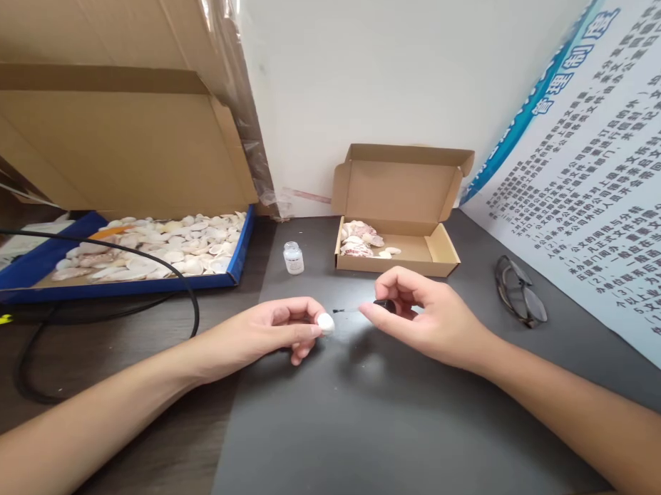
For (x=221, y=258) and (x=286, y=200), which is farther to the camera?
(x=286, y=200)

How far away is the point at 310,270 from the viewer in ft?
1.127

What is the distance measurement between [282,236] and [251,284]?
0.130 metres

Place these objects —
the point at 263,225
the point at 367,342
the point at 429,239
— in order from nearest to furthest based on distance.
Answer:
1. the point at 367,342
2. the point at 429,239
3. the point at 263,225

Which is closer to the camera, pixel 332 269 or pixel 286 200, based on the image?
pixel 332 269

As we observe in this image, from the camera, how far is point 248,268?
0.341 metres

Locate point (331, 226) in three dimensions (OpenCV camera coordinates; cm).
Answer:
(0.2, -5.4, 43.1)

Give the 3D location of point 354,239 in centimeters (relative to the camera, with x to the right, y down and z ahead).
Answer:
(3.9, -1.7, 35.3)

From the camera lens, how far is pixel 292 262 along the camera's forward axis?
0.305m

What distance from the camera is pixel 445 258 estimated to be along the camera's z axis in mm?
352

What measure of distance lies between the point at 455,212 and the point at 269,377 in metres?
0.523

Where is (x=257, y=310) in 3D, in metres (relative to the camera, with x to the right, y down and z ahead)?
(-0.067, 0.077, 0.214)

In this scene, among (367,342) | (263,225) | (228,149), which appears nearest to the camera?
(367,342)

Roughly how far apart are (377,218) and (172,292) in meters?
0.333

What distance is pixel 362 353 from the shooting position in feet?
0.787

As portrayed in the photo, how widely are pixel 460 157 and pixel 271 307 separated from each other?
13.52 inches

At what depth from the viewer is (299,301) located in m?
0.235

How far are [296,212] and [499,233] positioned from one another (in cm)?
38.7

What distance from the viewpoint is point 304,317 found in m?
0.248

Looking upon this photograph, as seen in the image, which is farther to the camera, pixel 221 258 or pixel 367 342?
pixel 221 258

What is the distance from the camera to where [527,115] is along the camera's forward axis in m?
0.321

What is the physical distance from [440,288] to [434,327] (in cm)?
3.9

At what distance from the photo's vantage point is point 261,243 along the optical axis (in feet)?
1.270
